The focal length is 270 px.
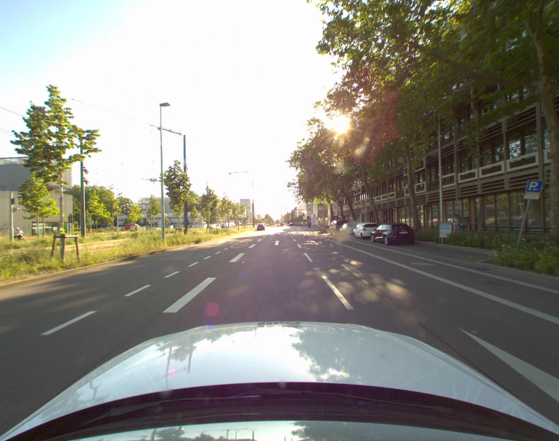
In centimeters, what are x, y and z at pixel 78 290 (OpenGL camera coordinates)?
(-453, -155, -594)

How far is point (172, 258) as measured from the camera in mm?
11291

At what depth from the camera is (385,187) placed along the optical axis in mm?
42656

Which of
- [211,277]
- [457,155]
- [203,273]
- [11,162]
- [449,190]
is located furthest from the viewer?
[11,162]

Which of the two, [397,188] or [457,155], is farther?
[397,188]

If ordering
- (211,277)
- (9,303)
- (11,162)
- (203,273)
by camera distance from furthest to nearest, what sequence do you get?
1. (11,162)
2. (203,273)
3. (211,277)
4. (9,303)

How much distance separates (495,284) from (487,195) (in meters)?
21.1

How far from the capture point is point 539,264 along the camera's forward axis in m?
7.63

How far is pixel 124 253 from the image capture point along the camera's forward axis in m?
12.3

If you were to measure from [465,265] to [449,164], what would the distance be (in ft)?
71.3

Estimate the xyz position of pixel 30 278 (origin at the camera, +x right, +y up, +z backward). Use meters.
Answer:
(-6.29, -1.45, -6.64)

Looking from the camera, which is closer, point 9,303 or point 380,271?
point 9,303

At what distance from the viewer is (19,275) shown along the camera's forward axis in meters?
7.06

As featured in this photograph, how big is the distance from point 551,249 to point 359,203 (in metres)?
49.0

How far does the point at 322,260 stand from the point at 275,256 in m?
2.36

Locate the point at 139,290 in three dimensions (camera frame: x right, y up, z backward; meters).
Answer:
(-3.18, -1.57, -6.02)

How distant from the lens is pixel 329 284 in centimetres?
659

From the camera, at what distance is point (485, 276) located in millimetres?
7578

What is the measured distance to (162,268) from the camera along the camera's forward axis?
8.81 metres

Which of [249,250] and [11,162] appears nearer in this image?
[249,250]

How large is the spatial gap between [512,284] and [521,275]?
1604mm

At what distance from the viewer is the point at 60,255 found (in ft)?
28.8

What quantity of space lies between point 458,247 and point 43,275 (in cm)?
1688
